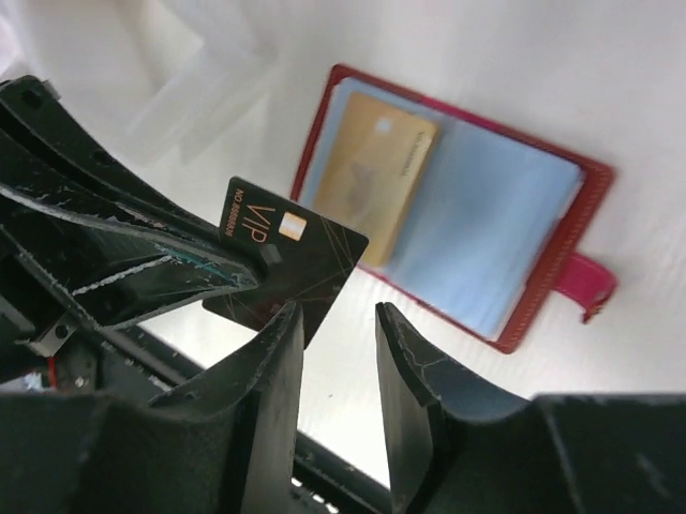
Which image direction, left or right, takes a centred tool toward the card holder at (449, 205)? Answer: right
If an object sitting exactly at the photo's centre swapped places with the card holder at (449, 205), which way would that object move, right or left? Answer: right
